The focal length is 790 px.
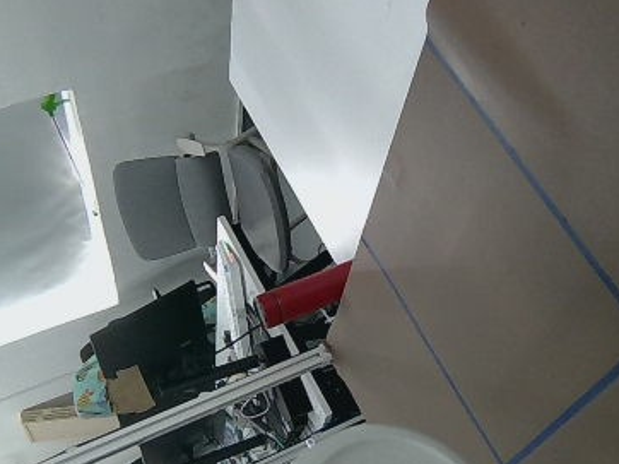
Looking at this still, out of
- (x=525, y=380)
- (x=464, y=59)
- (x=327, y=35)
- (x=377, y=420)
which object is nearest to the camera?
(x=464, y=59)

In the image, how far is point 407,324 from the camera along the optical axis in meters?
1.15

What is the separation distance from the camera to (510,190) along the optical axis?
816 millimetres

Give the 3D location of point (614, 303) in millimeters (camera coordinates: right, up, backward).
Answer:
(285, -67, -723)

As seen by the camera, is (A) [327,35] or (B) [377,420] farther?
(B) [377,420]

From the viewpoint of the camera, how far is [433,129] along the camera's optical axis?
916 millimetres

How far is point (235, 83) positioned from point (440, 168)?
38.51 inches

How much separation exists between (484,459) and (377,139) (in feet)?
1.73

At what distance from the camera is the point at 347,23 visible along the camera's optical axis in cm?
124.8

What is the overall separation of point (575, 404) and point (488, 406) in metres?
0.19

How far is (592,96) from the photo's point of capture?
666 millimetres

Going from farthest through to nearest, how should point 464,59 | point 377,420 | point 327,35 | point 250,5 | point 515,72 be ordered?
1. point 250,5
2. point 377,420
3. point 327,35
4. point 464,59
5. point 515,72

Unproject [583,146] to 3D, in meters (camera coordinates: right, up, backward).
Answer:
(0.244, 0.076, -0.696)

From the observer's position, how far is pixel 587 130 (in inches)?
26.98

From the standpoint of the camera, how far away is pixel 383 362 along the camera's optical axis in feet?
4.23

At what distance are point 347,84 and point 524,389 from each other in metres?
0.61

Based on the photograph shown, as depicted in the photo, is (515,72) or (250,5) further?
(250,5)

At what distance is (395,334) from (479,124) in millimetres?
463

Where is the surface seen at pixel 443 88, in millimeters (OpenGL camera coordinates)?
(147, 157, -870)

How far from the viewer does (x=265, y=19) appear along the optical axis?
154.2 cm

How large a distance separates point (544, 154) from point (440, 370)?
45.1 centimetres

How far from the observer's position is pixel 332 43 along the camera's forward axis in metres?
1.32

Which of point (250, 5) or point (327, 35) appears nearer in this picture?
point (327, 35)
